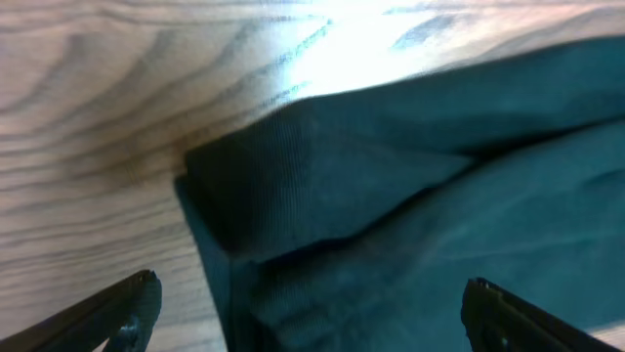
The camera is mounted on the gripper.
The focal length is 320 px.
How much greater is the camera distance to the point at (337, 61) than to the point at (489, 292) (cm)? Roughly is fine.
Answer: ~5 centimeters
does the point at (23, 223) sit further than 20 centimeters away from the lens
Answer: no
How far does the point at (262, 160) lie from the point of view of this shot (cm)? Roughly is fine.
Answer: ~13 centimeters
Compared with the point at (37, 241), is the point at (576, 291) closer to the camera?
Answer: no
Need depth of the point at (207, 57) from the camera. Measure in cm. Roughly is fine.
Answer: ~12 centimeters
